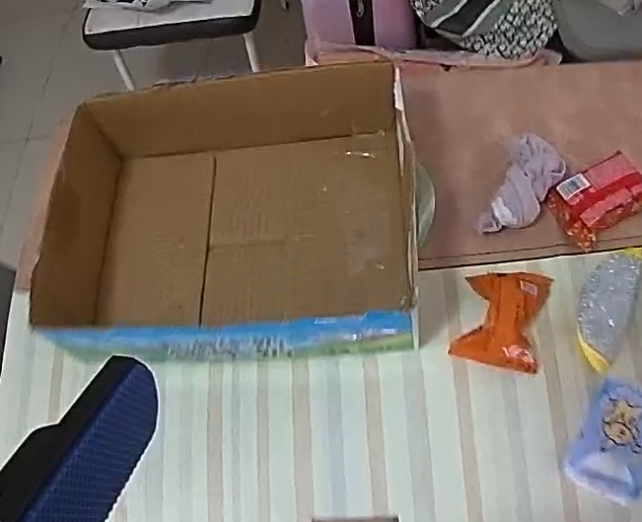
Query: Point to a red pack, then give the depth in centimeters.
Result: (605,199), 53.7cm
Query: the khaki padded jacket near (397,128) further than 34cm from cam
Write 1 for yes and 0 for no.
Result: Khaki padded jacket not visible.
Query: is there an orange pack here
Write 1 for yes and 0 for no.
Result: 1
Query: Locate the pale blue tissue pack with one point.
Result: (614,441)
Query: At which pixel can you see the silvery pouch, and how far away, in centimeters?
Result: (609,308), 48.9cm
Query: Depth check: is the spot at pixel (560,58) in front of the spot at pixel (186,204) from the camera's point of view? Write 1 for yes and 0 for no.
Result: 0
